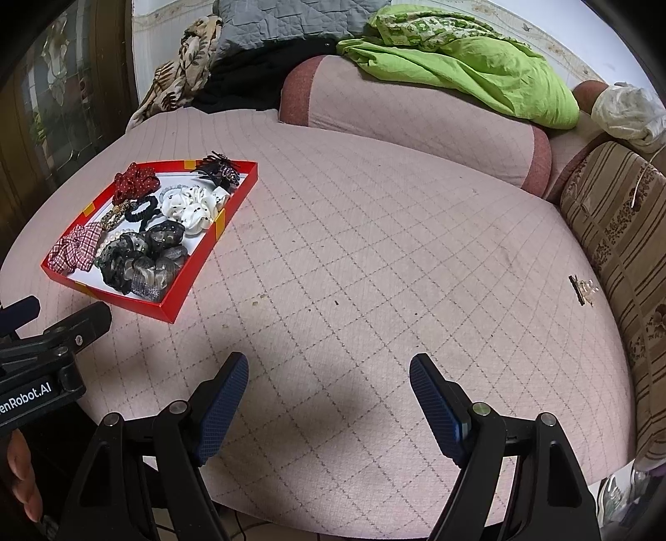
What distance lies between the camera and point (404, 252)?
299mm

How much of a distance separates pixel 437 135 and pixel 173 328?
675mm

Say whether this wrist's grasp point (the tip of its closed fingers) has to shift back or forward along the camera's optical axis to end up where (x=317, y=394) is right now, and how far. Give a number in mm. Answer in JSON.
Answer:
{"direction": "forward", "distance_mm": 56}

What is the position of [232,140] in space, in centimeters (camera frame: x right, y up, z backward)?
(-21.3, 32.6, -47.0)

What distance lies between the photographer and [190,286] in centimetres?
22.9

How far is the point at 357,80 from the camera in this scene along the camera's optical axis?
19.14 inches

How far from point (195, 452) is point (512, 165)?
79.6 cm

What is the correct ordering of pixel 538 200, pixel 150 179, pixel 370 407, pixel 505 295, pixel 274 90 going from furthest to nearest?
1. pixel 274 90
2. pixel 538 200
3. pixel 150 179
4. pixel 505 295
5. pixel 370 407

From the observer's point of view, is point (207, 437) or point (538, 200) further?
point (538, 200)

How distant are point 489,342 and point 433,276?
0.331 ft

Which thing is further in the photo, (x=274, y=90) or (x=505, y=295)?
(x=274, y=90)

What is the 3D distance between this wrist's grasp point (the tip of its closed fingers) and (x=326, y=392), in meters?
0.073

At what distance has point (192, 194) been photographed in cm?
27.4

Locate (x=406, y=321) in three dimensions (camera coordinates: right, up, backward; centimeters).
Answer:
(7.5, -3.3, -23.7)

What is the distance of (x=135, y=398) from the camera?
0.523ft

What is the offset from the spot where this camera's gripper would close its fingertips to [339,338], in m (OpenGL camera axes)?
(0.008, -0.007, -0.088)

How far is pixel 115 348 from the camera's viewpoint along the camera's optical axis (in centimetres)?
17.7

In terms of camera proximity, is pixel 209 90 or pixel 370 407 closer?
pixel 370 407

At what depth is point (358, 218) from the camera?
329 millimetres

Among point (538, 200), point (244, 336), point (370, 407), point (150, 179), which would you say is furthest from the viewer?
point (538, 200)

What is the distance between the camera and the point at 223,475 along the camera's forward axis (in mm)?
140

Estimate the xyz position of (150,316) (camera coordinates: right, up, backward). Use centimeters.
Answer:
(-16.9, -2.8, -19.9)

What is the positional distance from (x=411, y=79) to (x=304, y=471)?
74.0 cm

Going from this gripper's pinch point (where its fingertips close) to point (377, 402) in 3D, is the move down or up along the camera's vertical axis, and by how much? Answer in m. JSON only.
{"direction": "down", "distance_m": 0.054}

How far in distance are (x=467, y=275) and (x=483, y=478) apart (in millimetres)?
288

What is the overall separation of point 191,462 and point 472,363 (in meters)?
0.242

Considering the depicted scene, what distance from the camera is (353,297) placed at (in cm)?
24.8
